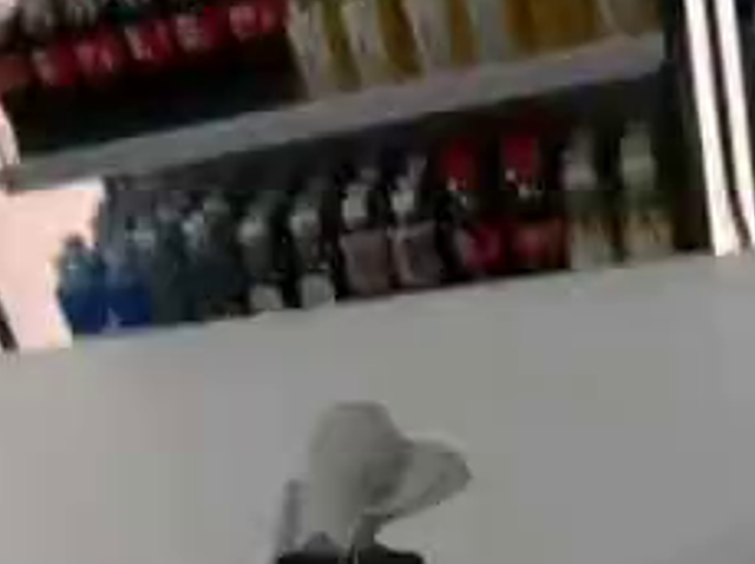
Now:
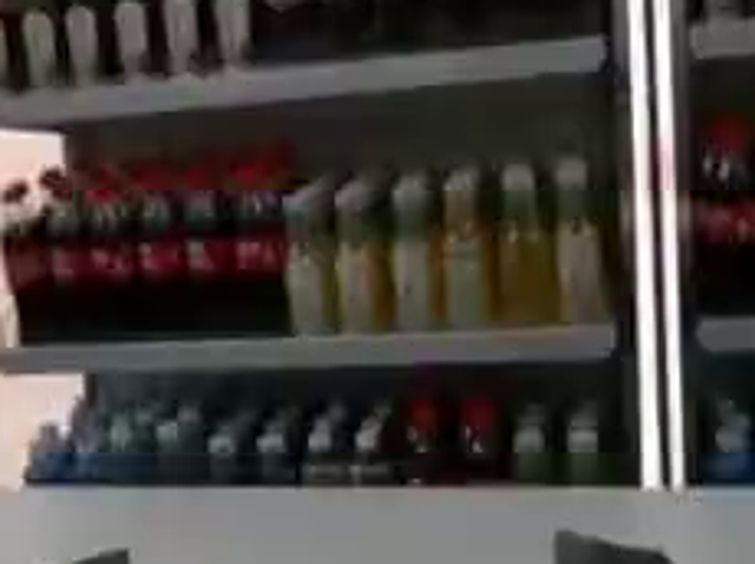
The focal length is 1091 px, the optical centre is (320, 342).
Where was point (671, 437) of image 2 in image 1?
[735, 149]
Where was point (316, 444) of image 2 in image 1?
[351, 214]
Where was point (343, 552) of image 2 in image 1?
[389, 383]
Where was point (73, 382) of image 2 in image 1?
[89, 188]
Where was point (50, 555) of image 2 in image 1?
[65, 431]
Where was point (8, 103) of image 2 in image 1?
out of view
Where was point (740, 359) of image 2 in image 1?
out of view
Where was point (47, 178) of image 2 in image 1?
out of view
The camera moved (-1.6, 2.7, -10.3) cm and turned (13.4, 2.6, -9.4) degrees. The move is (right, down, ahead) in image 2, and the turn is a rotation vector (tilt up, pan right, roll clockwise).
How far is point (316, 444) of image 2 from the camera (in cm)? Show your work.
Match in image 1: (351, 214)
Lens distortion: small
With the camera's turn undone = (351, 214) rotated by (-13.4, -2.6, 9.4) degrees = (301, 472)
Parallax in y = 472 − 444 = 28 px
Pixels from centre = 472 − 342 = 130 px
Depth = (focal length × move down − pixels from centre × move ahead) ÷ parallax = (1091 × 2.7 − 130 × (-10.3)) ÷ 28 = (2945.7 − (-1339)) ÷ 28 = 4284.7 ÷ 28 = 153.0 cm
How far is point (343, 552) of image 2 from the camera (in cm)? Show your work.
Match in image 1: (389, 383)
Lens distortion: small
With the camera's turn undone = (389, 383) rotated by (-13.4, -2.6, 9.4) degrees = (312, 651)
Parallax in y = 651 − 552 = 99 px
Pixels from centre = 651 − 342 = 309 px
Depth = (focal length × move down − pixels from centre × move ahead) ÷ parallax = (1091 × 2.7 − 309 × (-10.3)) ÷ 99 = (2945.7 − (-3182.7)) ÷ 99 = 6128.4 ÷ 99 = 61.9 cm
